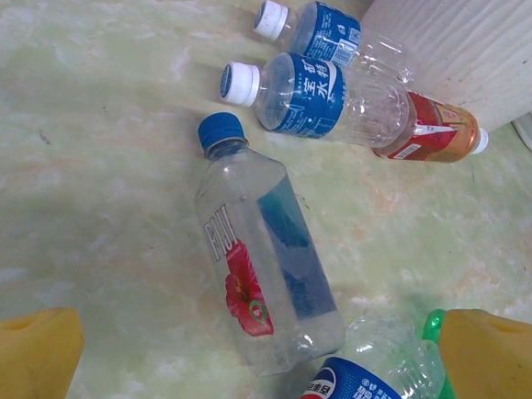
Query: Should the operator aim the camera further right or left to frame the red-labelled bottle at (426, 132) in the middle?
Result: right
Query: Mirror this picture across its horizontal midline: is the Pepsi bottle at (366, 381) now right or left of centre?
Result: right
Query: If you cut the photo vertically between the red-labelled bottle at (426, 132) and the Fiji bottle at (265, 266), would the Fiji bottle at (265, 266) be on the right-hand piece?
Result: no
Query: First claim: the Pepsi bottle at (366, 381) is closer to the camera than the red-labelled bottle at (426, 132). Second claim: the red-labelled bottle at (426, 132) is closer to the camera than the Pepsi bottle at (366, 381). Which should be rejected, the first claim or the second claim?
Result: the second claim
Query: If the Fiji bottle at (265, 266) rolls and bumps the Pepsi bottle at (366, 381), does the Pepsi bottle at (366, 381) get pushed right or left as the camera sees it?
Result: right
